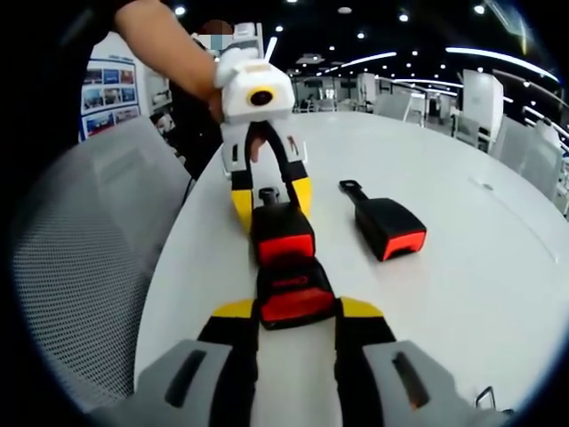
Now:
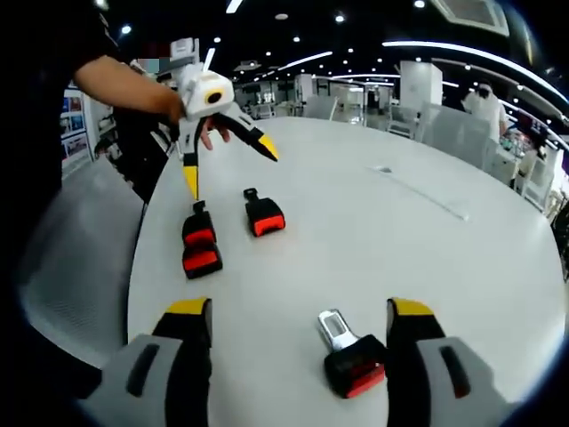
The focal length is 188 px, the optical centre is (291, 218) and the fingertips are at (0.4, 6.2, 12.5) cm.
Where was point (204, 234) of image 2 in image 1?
[300, 243]
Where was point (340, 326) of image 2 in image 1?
out of view
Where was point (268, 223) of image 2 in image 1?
[405, 242]
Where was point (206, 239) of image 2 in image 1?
[304, 253]
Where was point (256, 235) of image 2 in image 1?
[382, 257]
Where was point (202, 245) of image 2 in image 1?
[296, 261]
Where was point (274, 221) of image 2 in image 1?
[412, 240]
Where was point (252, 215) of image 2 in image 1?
[382, 226]
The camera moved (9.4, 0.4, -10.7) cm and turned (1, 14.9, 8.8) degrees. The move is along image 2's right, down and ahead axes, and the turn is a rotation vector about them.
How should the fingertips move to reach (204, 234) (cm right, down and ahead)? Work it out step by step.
In image 1: (300, 243)
Lens distortion: too large to triangulate
Depth ≈ 24.5 cm
Right of the camera ≈ -12.2 cm
Down from the camera ≈ 2.3 cm
From the fingertips = (right, down, depth) − fingertips = (-12.2, 2.3, 24.5) − (0.4, 6.2, 12.5) = (-12.6, -3.9, 12.0) cm
Would closing now pinch that exact spot? no
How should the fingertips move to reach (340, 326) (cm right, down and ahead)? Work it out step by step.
In image 1: out of view, so can't triangulate
Depth ≈ 15.1 cm
Right of the camera ≈ 4.7 cm
Down from the camera ≈ 10.2 cm
From the fingertips = (right, down, depth) − fingertips = (4.7, 10.2, 15.1) − (0.4, 6.2, 12.5) = (4.3, 4.0, 2.6) cm
Would closing now pinch that exact spot? no
